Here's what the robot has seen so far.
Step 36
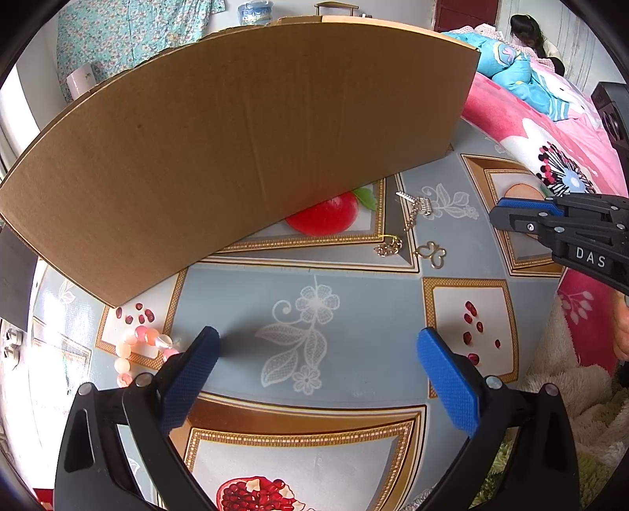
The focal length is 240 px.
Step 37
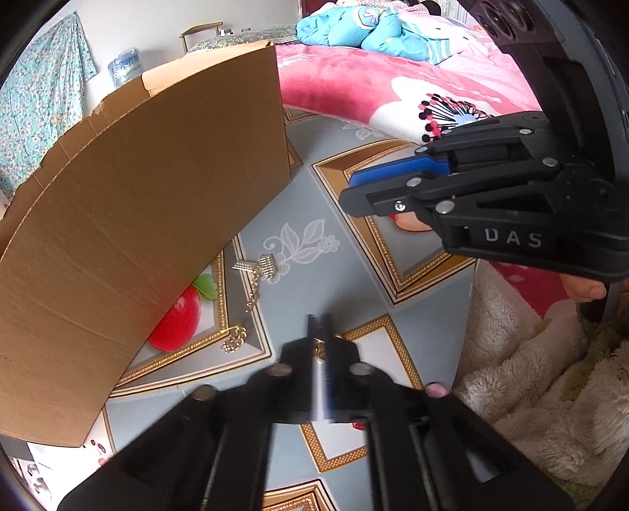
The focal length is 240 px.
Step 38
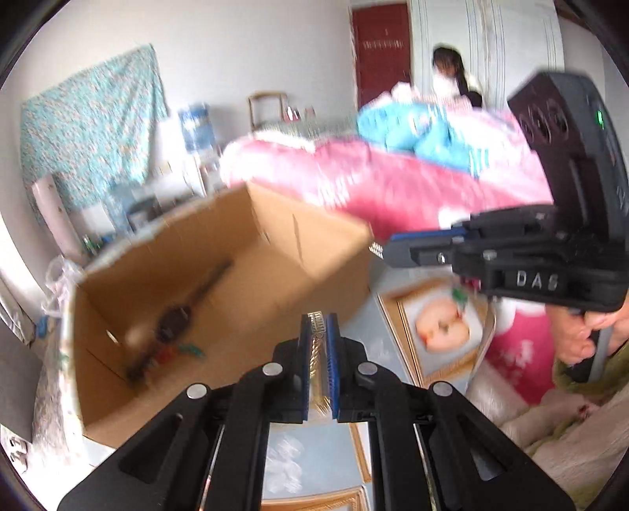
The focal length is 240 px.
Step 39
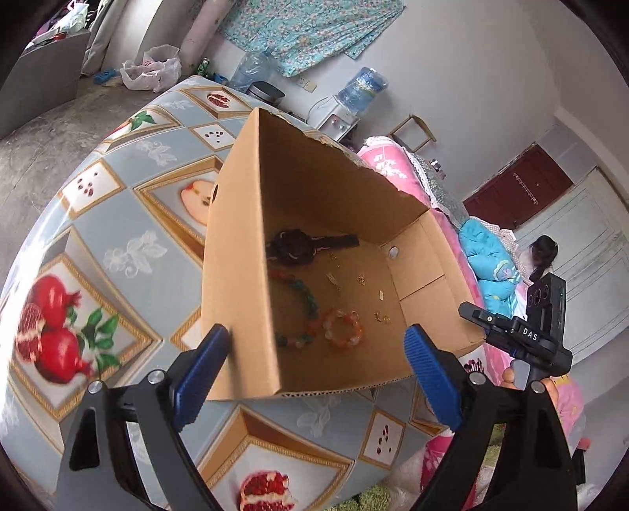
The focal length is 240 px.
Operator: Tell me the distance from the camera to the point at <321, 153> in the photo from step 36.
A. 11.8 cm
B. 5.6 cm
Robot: A.
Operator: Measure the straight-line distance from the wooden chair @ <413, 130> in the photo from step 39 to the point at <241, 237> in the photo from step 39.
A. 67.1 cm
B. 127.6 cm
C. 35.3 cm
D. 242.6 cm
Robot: D.
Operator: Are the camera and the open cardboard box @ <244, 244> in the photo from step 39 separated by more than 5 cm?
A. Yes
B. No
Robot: A.
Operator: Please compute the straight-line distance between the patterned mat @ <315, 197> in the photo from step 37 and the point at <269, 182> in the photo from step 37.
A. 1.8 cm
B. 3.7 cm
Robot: B.
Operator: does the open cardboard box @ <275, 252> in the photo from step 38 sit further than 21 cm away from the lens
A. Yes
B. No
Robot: A.
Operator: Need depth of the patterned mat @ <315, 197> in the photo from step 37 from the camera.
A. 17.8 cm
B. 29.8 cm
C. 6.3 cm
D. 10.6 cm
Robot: A.
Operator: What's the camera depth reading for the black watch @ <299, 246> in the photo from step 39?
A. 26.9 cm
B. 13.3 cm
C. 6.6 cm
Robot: A.
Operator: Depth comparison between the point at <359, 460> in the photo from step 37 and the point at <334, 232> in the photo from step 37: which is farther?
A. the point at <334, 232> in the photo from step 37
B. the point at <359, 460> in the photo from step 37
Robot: A.
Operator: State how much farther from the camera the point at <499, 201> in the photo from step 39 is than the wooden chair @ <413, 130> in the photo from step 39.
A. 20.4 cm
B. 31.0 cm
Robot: B.
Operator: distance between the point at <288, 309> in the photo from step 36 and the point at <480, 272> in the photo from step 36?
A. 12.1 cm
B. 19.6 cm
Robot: A.
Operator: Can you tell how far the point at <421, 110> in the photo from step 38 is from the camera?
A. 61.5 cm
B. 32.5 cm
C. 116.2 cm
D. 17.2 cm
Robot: A.
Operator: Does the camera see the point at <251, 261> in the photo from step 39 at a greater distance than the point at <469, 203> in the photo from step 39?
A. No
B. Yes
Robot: A.
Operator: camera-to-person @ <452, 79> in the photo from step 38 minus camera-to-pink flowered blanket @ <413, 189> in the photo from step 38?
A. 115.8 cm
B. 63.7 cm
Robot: B.
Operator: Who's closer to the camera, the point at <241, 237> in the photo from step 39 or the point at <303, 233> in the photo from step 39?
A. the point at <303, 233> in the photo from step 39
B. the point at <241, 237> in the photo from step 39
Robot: B.
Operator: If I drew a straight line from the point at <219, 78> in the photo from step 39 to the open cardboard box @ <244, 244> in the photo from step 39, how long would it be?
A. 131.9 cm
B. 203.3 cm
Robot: B.
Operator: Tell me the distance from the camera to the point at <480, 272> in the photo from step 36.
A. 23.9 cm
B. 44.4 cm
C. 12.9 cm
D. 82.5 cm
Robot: C.
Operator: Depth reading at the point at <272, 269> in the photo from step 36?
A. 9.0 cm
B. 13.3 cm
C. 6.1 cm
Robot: B.
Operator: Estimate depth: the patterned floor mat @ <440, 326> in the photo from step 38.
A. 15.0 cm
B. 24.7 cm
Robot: B.
